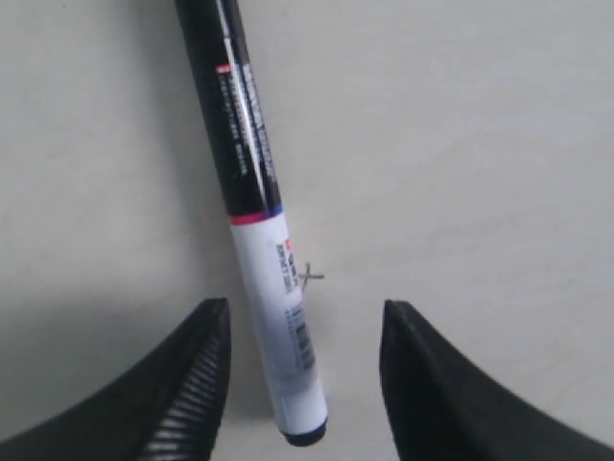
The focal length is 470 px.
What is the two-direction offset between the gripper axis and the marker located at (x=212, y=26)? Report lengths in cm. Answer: Move 2.3 cm to the left and 7.3 cm up.
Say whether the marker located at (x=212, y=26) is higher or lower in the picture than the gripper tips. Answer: In the picture, the marker located at (x=212, y=26) appears higher than the gripper tips.
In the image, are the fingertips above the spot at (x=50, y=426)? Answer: Yes.
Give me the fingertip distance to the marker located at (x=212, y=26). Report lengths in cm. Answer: It's 7.8 cm.
